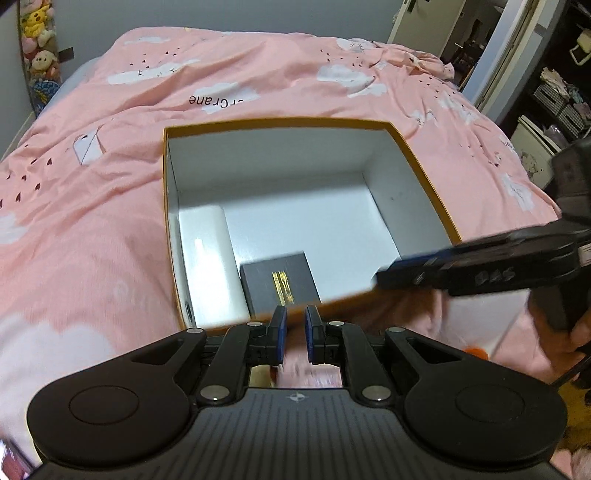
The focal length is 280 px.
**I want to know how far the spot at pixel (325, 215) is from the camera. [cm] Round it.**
39 centimeters

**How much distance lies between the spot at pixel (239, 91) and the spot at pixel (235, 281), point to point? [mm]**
423 millimeters

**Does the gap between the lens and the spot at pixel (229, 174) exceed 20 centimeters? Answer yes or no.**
yes

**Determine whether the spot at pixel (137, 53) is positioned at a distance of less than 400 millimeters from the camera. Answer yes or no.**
no

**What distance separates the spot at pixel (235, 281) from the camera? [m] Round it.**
0.29 meters

